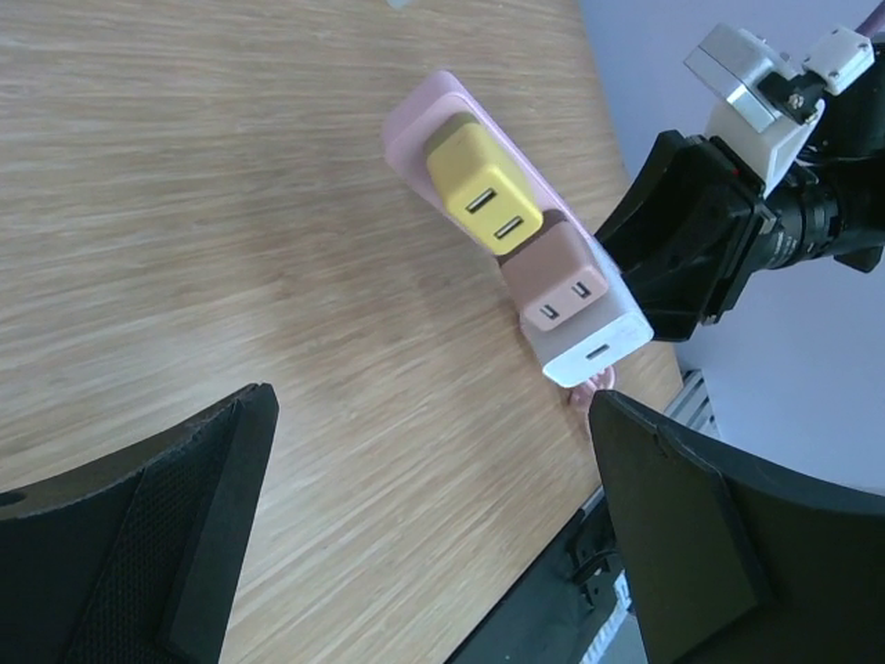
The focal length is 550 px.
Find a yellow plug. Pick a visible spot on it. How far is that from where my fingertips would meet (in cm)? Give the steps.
Where the fingertips would meet: pixel (431, 401), depth ≈ 14.9 cm
Yellow plug: pixel (484, 190), depth ≈ 19.8 cm
Forward = object depth − fingertip depth = 19.8 − 14.9 = 4.9 cm
Right of the fingertips ≈ 1.8 cm
Down from the fingertips ≈ -7.1 cm
Total distance = √(forward² + right² + down²) = √(4.9² + 1.8² + (-7.1)²) = 8.8 cm
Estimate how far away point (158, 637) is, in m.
0.089
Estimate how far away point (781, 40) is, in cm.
58.9
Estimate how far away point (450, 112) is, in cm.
21.5
